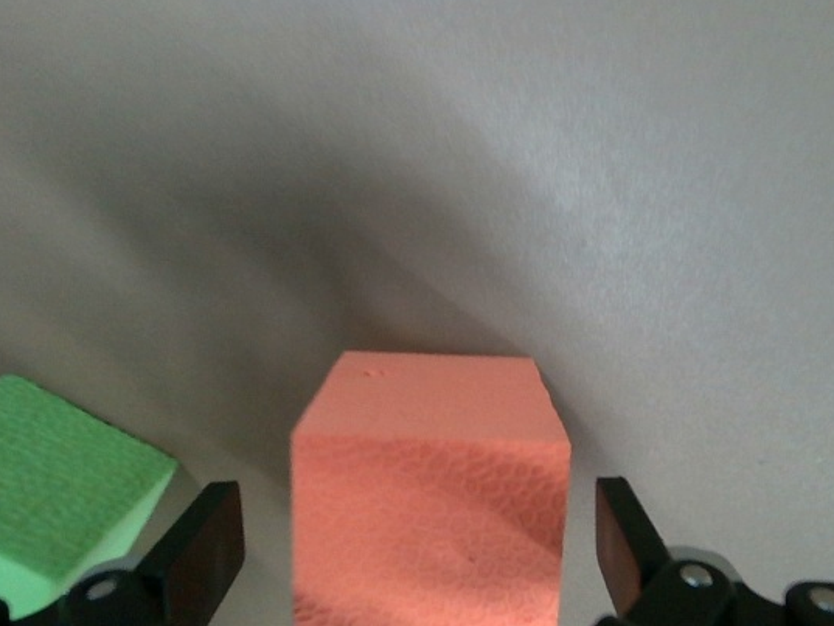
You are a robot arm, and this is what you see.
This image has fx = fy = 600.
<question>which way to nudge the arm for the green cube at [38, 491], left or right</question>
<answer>Left</answer>
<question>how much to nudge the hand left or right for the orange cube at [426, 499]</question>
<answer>Right: 4 millimetres</answer>
